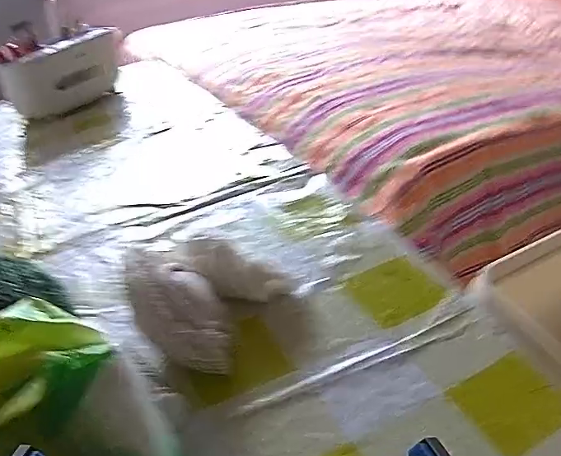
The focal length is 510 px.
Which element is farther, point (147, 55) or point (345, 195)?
point (147, 55)

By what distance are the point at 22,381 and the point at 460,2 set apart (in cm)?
195.0

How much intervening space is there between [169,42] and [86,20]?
5.097 feet

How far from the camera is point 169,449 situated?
0.178 m

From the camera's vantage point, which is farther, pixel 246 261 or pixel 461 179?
pixel 461 179

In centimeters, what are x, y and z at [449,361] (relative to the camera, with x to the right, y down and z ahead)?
(9.7, 7.3, 26.8)

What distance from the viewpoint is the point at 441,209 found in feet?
1.602

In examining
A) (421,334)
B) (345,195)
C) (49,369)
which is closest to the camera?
(49,369)

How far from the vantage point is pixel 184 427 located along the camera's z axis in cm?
24.4

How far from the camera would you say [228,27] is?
1.342 metres

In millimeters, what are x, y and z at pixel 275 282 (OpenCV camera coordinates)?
(-3, 35, 320)

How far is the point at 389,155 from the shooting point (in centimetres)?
51.8

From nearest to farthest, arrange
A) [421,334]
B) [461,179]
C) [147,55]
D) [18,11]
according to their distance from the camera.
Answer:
[421,334] → [461,179] → [147,55] → [18,11]

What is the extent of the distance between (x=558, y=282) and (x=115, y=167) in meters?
0.472

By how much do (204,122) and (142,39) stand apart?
102.9cm

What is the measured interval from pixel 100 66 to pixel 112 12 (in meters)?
2.080

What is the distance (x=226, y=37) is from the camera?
1205mm

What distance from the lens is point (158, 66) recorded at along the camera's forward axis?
101.9cm

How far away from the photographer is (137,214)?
0.454 m

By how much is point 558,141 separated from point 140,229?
50.5 centimetres

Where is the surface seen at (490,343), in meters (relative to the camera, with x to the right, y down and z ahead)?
(0.126, 0.064, 0.277)

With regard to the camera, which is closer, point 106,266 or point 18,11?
point 106,266

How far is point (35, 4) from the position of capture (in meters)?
1.885
